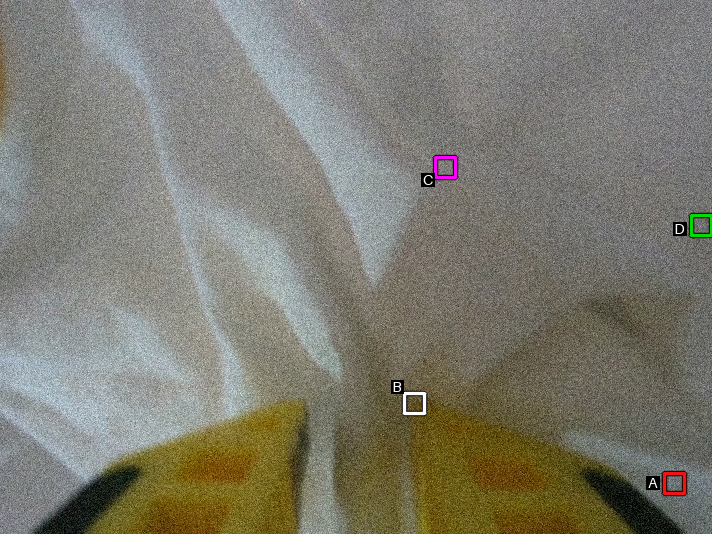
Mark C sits eighty-six millimetres from the camera.
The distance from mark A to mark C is seventy-two millimetres.
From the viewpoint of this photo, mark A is seventy-nine millimetres away.
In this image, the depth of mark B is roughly ninety millimetres.
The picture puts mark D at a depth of seventy-four millimetres.
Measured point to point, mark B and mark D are sixty-one millimetres apart.
